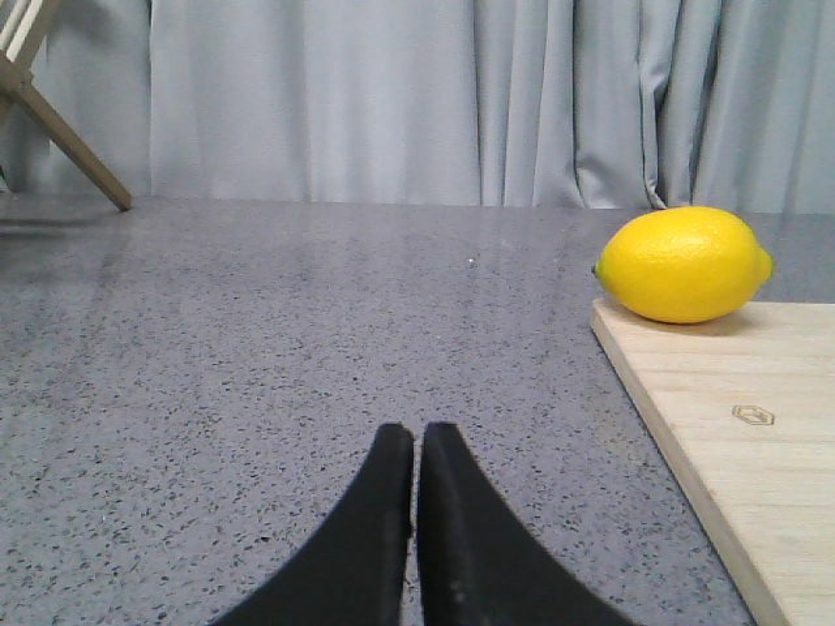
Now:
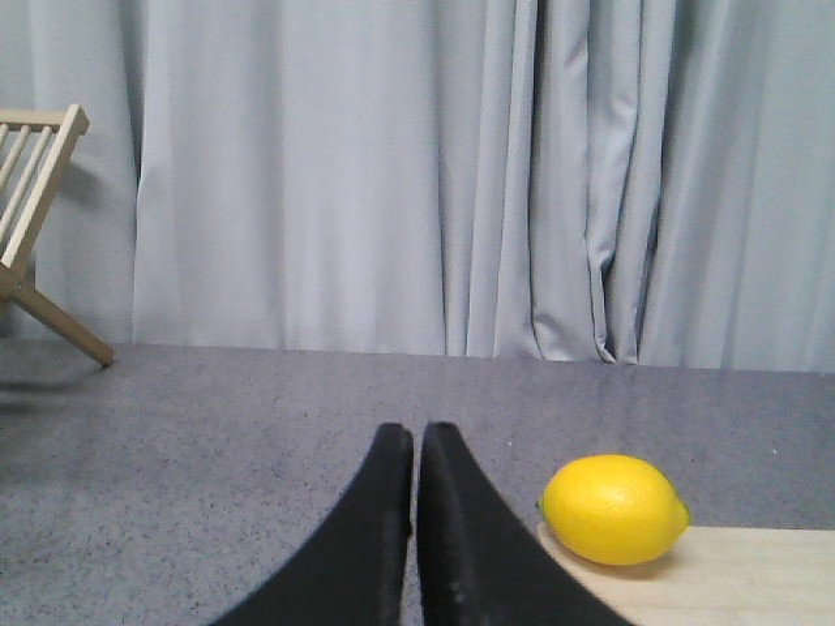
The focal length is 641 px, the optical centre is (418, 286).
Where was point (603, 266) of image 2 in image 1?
[657, 93]
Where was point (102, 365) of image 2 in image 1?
[120, 209]
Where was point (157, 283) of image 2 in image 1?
[173, 128]
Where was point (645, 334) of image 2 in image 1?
[700, 174]
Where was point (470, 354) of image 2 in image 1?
[507, 203]
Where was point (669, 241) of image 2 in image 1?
[730, 65]
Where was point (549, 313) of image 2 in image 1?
[595, 155]
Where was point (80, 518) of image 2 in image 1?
[94, 305]
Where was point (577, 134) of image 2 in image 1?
out of view
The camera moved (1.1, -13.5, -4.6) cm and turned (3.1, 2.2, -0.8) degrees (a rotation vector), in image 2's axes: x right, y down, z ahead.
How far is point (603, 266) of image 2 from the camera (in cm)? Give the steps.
In image 1: (657, 93)
Lens distortion: small
With the camera's turn undone = (657, 93) rotated by (-3.1, -2.2, 0.8) degrees = (628, 136)
Shift in y = 136 - 266 = -130 px
Pixels from centre = 136 - 286 = -150 px
Depth = (focal length * move down - pixels from centre * move ahead) / shift = (641 * (-13.5) - (-150) * (-4.6)) / (-130) = (-8653.5 - 690) / (-130) = -9343.5 / (-130) = 71.9 cm
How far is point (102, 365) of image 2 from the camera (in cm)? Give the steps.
In image 1: (120, 209)
Lens distortion: small
With the camera's turn undone = (120, 209) rotated by (-3.1, -2.2, 0.8) degrees = (92, 239)
Shift in y = 239 - 365 = -126 px
Pixels from centre = 239 - 286 = -47 px
Depth = (focal length * move down - pixels from centre * move ahead) / shift = (641 * (-13.5) - (-47) * (-4.6)) / (-126) = (-8653.5 - 216.2) / (-126) = -8869.7 / (-126) = 70.4 cm
